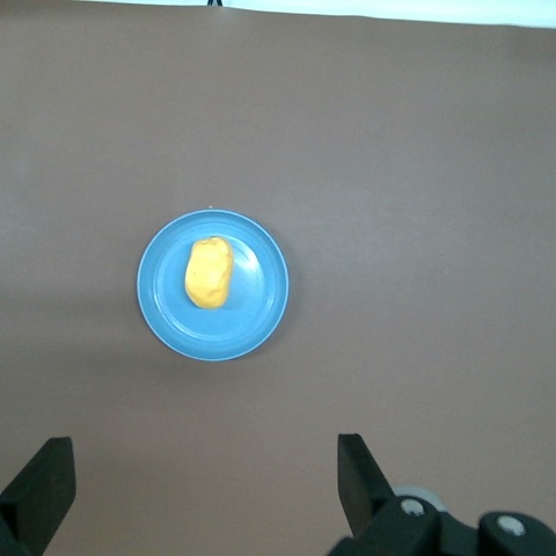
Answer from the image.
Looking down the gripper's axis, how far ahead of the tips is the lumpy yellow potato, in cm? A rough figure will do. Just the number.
40
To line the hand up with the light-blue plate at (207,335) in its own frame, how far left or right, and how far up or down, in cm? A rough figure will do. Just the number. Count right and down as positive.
[-2, 6]
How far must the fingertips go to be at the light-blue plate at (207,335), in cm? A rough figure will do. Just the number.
43
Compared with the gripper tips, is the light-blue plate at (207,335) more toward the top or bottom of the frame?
Top.
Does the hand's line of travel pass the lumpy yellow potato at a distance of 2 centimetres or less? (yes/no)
No.
